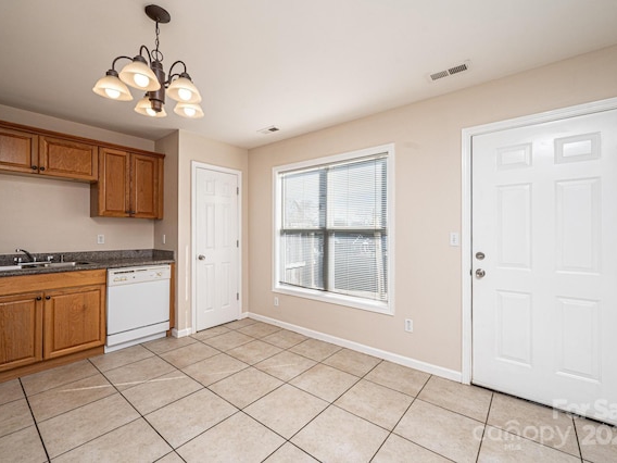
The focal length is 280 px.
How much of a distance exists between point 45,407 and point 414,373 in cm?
304

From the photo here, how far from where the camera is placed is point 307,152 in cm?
370

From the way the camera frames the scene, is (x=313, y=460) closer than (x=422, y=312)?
Yes

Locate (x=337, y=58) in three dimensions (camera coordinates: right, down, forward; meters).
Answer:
(0.22, -1.29, 2.11)

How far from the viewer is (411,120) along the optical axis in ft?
9.15

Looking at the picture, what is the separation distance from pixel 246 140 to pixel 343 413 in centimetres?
346

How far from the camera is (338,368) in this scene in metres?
2.78

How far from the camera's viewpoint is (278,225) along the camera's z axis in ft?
13.5

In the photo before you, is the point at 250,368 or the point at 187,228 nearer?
the point at 250,368

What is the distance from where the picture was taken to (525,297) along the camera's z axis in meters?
2.21

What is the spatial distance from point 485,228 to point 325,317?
2022mm

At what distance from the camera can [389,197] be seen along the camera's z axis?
9.71 ft

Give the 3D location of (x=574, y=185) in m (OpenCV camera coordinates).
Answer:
(1.94, -0.34, 2.00)

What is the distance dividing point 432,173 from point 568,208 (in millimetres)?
1035

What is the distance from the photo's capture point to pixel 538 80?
2.14m

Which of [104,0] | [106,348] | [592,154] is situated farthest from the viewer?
[106,348]

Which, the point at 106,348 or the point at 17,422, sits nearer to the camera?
the point at 17,422

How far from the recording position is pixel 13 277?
2.63 m

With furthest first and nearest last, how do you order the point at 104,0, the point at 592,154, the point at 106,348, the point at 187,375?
the point at 106,348, the point at 187,375, the point at 592,154, the point at 104,0

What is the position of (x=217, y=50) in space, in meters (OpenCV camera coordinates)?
(-0.64, -1.29, 2.04)

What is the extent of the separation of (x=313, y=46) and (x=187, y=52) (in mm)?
908

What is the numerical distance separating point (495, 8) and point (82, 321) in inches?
170

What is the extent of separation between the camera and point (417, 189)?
9.03 ft
